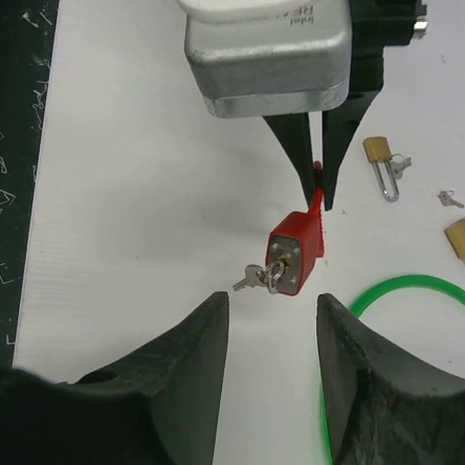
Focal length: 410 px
Seen from the wrist camera, the lock at (464, 237) is offset from the fingertips by 8.7 in to the right.
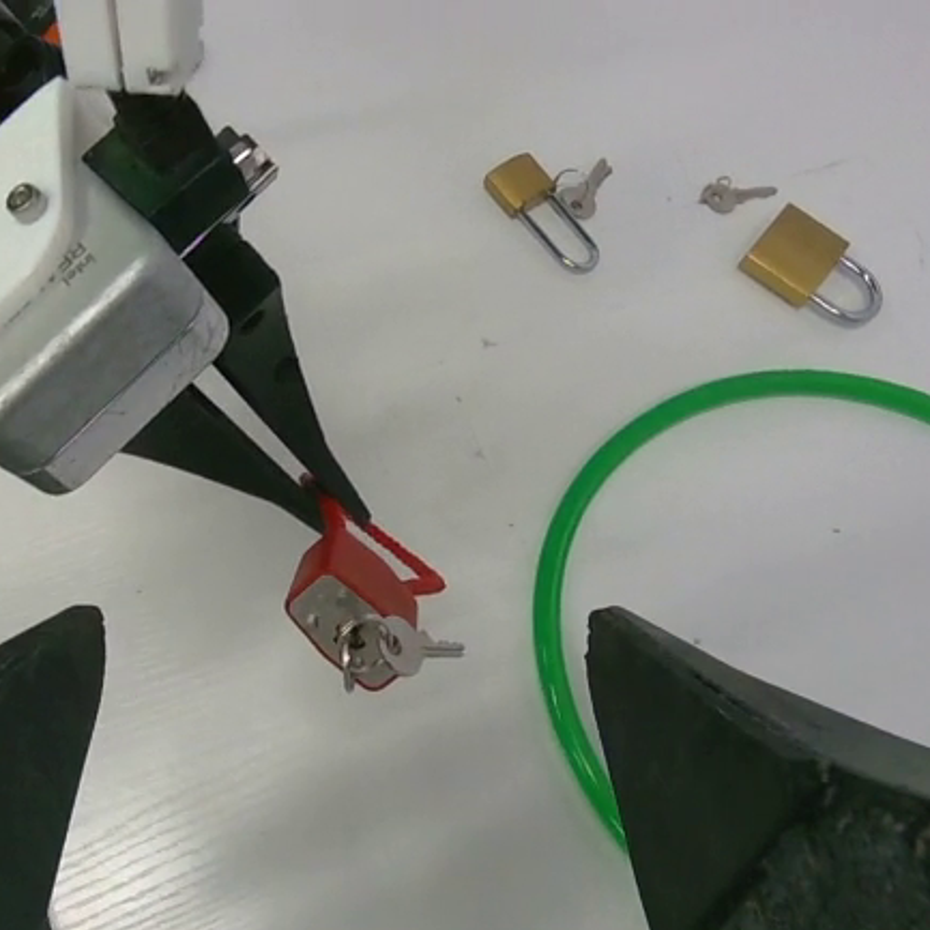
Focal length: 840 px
Seen from the wrist camera, the silver key at (720, 194) is offset from the fingertips by 8.0 in to the right.
